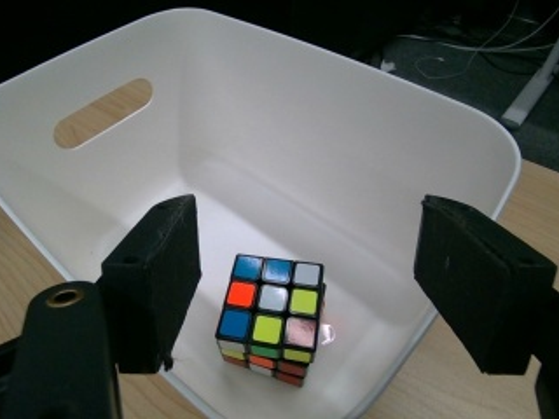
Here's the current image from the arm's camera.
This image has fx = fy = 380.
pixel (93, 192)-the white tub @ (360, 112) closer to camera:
The white tub @ (360, 112).
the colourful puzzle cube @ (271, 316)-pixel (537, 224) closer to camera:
The colourful puzzle cube @ (271, 316).
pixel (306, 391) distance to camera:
24.6 centimeters.
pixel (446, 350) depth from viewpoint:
26.0 centimeters.
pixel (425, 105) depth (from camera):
20.7 centimeters.
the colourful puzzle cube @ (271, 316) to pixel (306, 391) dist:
6.9 centimeters.
